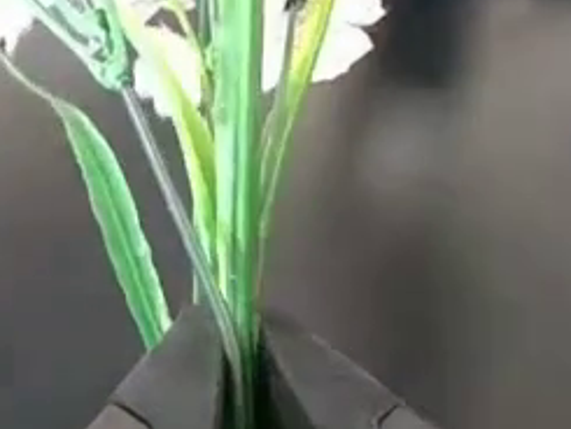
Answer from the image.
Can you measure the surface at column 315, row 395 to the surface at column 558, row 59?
Looks like 0.357 meters.

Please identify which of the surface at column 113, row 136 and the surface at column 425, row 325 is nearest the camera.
I'd say the surface at column 425, row 325.

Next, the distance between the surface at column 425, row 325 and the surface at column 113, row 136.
About 0.155 meters.

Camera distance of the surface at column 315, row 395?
The surface at column 315, row 395 sits about 0.077 meters away.

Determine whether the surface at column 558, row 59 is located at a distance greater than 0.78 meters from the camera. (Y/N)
N

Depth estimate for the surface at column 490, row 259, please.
Estimated at 0.296 meters.

